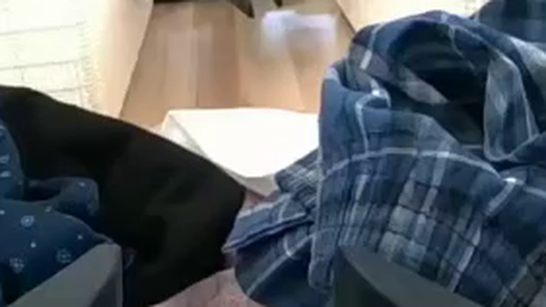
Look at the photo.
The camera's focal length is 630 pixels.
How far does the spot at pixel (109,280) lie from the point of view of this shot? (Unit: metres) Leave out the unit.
0.088

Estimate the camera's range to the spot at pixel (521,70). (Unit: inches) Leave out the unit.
6.0

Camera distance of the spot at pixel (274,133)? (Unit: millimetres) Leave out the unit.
343

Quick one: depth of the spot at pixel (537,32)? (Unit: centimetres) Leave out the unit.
17.5

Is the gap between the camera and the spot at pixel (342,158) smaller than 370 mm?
Yep

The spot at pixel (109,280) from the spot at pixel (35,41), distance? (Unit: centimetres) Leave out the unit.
31.5

